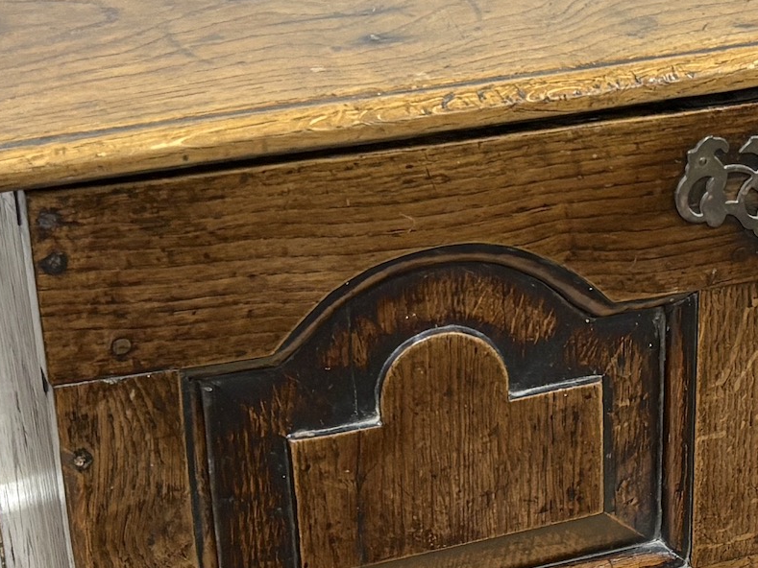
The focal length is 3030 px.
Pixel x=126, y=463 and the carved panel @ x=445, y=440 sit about 0.4 ft from each other.
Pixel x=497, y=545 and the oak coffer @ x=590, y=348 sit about 0.3 ft from each other.
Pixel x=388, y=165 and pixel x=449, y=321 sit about 0.3 ft from each other.
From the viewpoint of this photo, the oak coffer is 4.1 ft away.
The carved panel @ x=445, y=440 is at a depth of 4.1 ft.
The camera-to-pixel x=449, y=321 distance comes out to 4.0 ft.
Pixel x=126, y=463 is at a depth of 4.0 ft.
